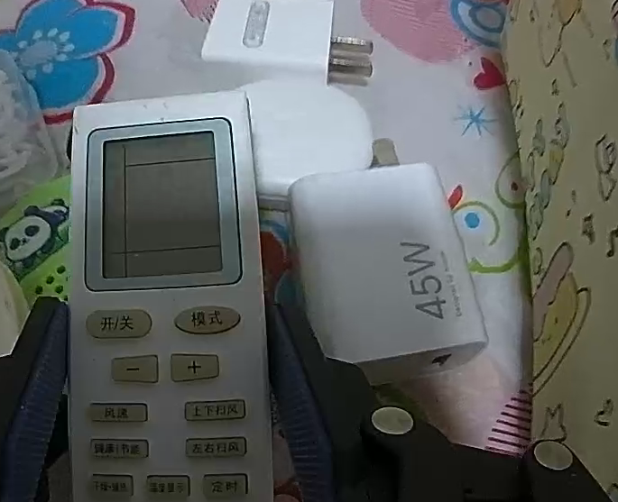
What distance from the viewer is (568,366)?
12.8 cm

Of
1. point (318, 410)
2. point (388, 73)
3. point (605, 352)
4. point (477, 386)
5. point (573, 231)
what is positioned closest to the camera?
point (318, 410)

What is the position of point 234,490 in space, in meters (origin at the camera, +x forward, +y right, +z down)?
(0.107, -0.013, 0.050)

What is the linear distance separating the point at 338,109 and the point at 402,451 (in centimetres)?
12.4

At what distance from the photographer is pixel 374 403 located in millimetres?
93

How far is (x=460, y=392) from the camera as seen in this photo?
0.155 metres

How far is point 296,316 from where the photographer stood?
0.377 feet

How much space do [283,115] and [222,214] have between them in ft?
0.217

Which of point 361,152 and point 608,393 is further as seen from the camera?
point 361,152

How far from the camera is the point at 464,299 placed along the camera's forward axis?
0.460 ft

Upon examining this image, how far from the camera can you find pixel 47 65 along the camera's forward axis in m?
0.207

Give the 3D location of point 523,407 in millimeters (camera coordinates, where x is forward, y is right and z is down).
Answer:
(154, 66, 47)

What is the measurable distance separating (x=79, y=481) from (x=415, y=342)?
0.083 meters

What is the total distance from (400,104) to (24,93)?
0.143m

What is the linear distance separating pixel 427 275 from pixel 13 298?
106mm

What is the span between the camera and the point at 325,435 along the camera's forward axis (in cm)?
8.4

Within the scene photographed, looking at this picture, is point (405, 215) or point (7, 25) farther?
point (7, 25)

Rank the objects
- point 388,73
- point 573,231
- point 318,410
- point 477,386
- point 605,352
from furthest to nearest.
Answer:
point 388,73, point 477,386, point 573,231, point 605,352, point 318,410

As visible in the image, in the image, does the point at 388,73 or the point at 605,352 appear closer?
the point at 605,352

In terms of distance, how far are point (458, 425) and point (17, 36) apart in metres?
0.239

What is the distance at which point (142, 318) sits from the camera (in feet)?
0.372

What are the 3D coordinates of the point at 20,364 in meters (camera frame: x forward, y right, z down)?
(0.086, -0.049, 0.021)

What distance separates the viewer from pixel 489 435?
5.89 inches
